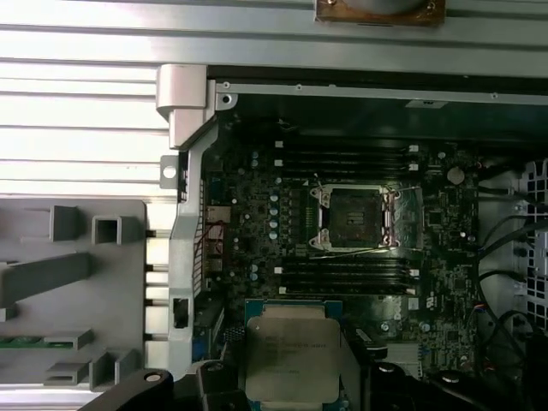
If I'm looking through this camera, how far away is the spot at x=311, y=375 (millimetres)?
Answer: Approximately 151 mm.
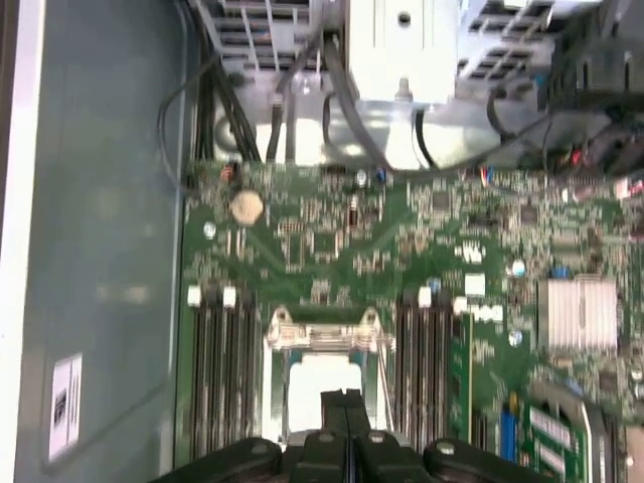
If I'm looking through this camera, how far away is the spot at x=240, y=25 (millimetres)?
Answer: Approximately 213 mm.
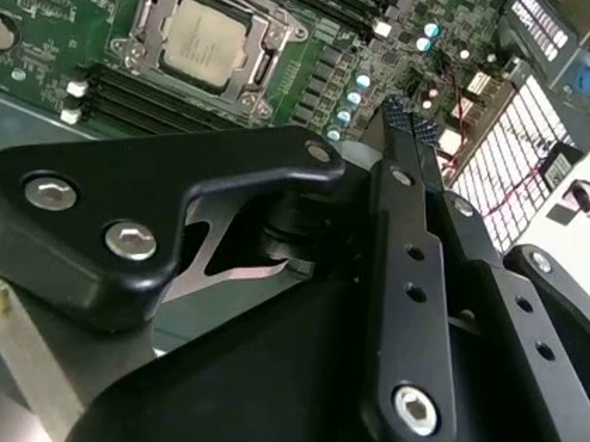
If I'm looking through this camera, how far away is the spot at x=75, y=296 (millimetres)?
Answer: Approximately 72 mm.
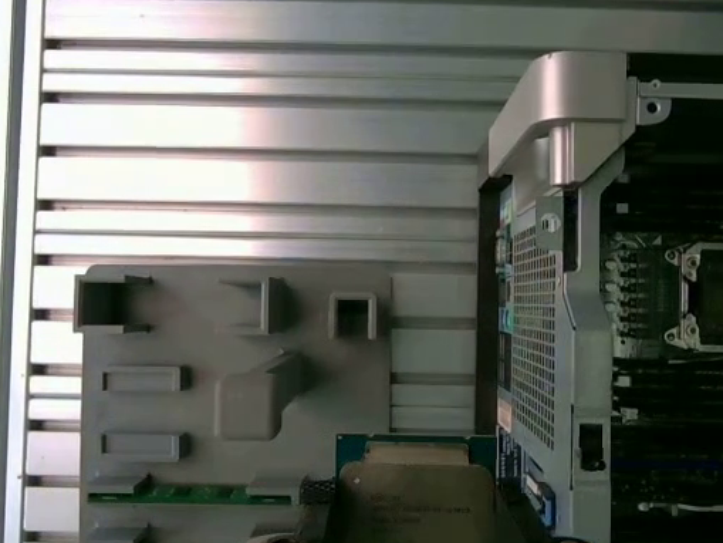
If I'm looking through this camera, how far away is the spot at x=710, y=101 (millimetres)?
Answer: Approximately 240 mm.
